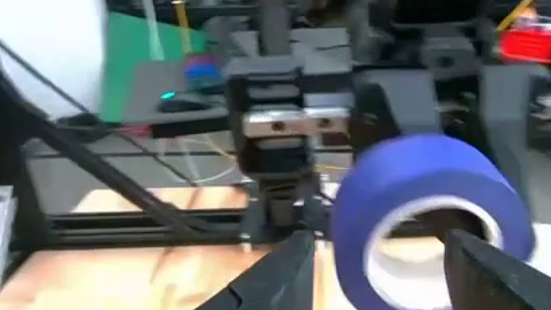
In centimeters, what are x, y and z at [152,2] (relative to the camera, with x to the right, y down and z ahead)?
(-93.9, -119.4, 360.8)

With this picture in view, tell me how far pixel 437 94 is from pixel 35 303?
0.58 meters

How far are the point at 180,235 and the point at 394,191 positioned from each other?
23.08 inches

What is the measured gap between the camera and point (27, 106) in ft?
1.97

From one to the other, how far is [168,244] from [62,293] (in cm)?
14.5

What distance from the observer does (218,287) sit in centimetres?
57.2

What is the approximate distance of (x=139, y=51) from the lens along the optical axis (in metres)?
3.63

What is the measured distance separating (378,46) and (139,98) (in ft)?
3.45

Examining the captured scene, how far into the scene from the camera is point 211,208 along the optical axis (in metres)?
0.76

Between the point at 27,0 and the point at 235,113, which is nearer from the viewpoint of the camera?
the point at 235,113

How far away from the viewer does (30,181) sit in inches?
25.49

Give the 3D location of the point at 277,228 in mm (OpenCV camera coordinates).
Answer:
(5, 110, 647)

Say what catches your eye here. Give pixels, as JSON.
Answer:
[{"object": "purple tape roll", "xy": [424, 226]}]

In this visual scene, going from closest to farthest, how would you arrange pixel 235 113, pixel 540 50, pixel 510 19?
pixel 235 113 < pixel 540 50 < pixel 510 19

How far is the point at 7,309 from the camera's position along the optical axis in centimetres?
57.1

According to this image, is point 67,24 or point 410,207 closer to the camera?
point 410,207

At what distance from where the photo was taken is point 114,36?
143.92 inches

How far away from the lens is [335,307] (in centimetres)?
51.6
